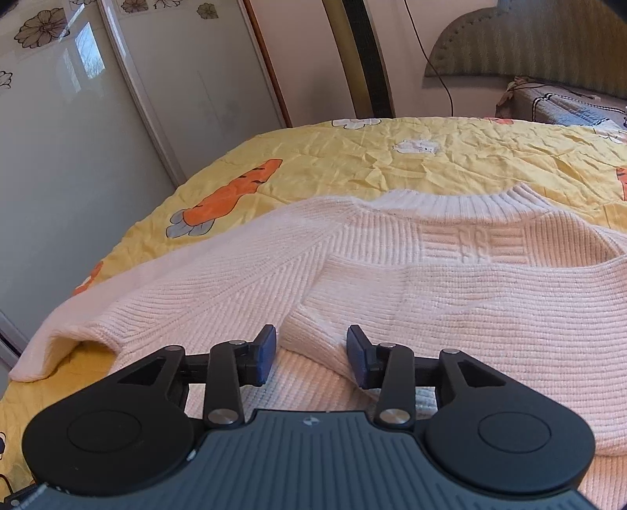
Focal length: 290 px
> Depth estimate for the surface at 272,250, please. In millimeters, please.
243 millimetres
> Where along the depth axis is the surface at 537,296, counting from the camera? In millimeters, please.
139 millimetres
> How far from the camera would you say the surface at 178,262 is? In millimeters, please.
276 millimetres
> In terms of distance from the camera, by what margin does the surface at 430,108 exceed the surface at 390,280? In millimeters, please.
892 millimetres
> Say the depth of the surface at 313,181. In millimeters, please.
364 millimetres
> Estimate the real-world distance between the surface at 430,108 and the surface at 353,125. In millimeters, please.
818 millimetres
> What's the distance from my viewpoint to the surface at 353,125? In millimeters, please.
531 millimetres
> Please compute the straight-line distance between the surface at 537,296 and the surface at 178,262. In millimeters, please.
306 millimetres
